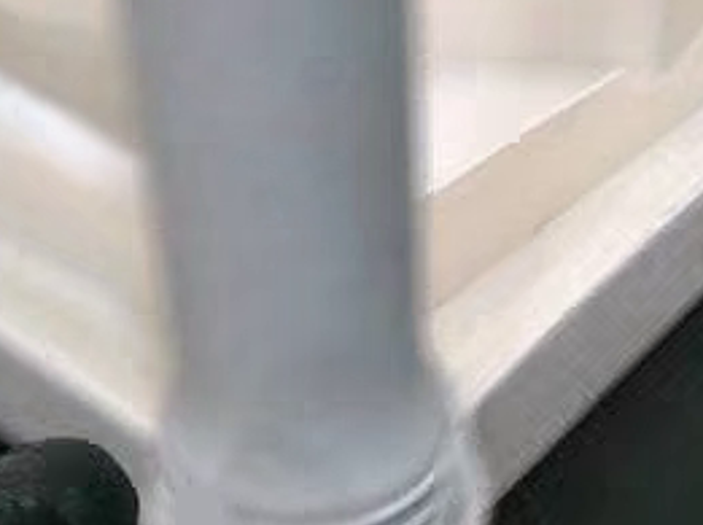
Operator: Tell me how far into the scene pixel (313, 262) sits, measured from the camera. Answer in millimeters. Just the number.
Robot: 147
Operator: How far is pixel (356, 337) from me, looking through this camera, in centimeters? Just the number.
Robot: 15.5
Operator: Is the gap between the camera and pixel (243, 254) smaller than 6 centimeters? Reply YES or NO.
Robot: NO
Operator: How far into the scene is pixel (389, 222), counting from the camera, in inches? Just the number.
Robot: 5.9
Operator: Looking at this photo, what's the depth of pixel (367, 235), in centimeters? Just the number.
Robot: 14.8
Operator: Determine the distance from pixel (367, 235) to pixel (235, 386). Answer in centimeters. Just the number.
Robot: 2.9
